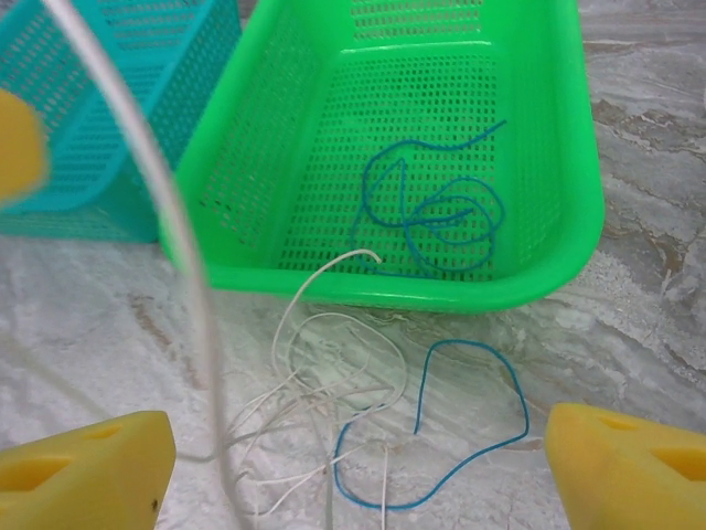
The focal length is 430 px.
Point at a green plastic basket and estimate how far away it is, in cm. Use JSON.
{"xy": [329, 82], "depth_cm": 46.0}
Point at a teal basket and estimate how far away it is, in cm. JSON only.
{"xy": [89, 193], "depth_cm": 29.0}
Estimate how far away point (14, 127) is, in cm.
7.1
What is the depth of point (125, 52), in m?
0.558
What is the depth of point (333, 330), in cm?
32.1
